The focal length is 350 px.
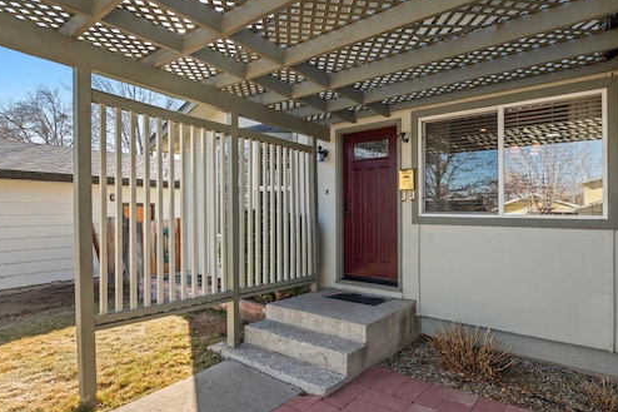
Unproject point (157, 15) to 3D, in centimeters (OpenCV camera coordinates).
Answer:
(-102, -129, 254)

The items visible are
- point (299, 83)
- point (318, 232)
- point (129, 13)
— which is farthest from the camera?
point (318, 232)

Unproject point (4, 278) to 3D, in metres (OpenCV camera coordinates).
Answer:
(-5.39, 1.30, 6.86)

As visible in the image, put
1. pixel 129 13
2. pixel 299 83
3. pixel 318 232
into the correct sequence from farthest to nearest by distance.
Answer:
pixel 318 232 → pixel 299 83 → pixel 129 13

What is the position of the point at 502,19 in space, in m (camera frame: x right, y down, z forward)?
(1.34, -1.29, 2.35)

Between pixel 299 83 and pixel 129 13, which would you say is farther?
pixel 299 83

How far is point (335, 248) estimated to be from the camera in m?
4.87

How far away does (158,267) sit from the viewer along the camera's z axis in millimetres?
3261

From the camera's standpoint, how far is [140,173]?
27.5ft

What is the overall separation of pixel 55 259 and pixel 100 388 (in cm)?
543

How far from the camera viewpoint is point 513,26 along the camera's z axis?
2.33 metres

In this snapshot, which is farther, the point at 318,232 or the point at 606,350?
the point at 318,232

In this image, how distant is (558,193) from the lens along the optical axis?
3178mm

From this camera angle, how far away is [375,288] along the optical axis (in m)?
4.45

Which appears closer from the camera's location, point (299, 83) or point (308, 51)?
point (308, 51)

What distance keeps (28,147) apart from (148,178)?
7976 millimetres

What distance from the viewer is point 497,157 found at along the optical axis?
3.54 metres

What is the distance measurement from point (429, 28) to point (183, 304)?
312 centimetres

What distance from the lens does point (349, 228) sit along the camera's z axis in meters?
4.90

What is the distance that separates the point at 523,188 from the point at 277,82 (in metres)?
2.70

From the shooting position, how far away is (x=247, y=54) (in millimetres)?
3077

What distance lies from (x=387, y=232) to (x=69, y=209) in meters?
6.61

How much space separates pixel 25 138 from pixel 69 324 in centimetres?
1388
